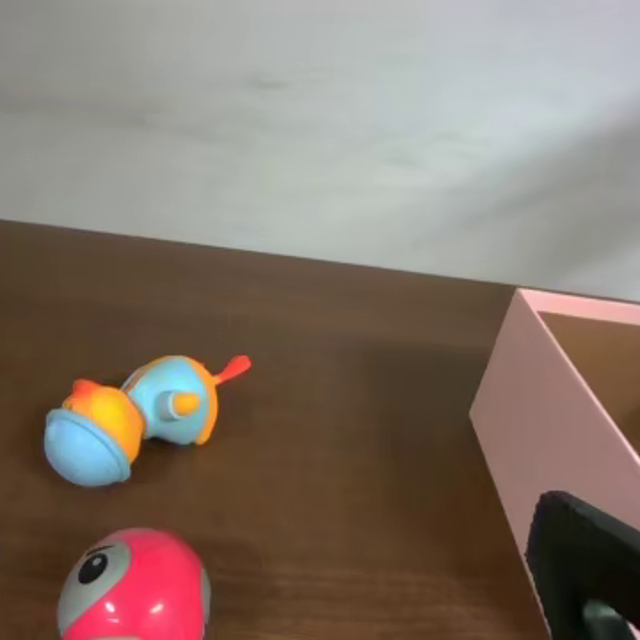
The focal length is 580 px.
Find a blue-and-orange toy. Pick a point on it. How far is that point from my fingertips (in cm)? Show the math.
Where the fingertips would meet: pixel (254, 526), depth: about 9.5 cm
Blue-and-orange toy: pixel (162, 408), depth: about 32.9 cm
Ahead = object depth - fingertip depth = 32.9 - 9.5 = 23.4 cm
Right of the fingertips: about -5.5 cm
Down from the fingertips: about 1.5 cm
Total distance = sqrt(ahead^2 + right^2 + down^2) = sqrt(23.4^2 + (-5.5)^2 + 1.5^2) = 24.1 cm
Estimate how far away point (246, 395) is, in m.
0.410
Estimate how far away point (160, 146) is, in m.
0.585
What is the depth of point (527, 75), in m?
0.531
